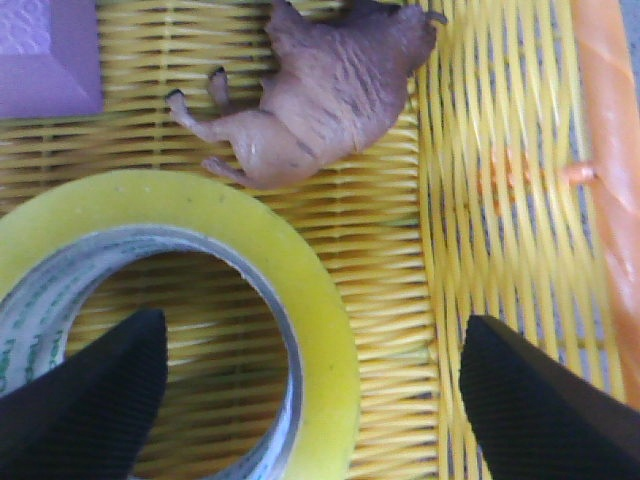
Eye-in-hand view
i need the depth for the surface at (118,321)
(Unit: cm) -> It's 17.3 cm away.
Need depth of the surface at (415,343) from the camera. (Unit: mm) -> Its depth is about 184 mm.
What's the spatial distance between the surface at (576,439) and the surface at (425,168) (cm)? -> That's roughly 13.0 cm.
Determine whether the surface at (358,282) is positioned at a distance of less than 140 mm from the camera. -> No
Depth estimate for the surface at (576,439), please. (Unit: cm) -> I'd estimate 7.2 cm.
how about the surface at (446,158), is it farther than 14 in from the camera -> No
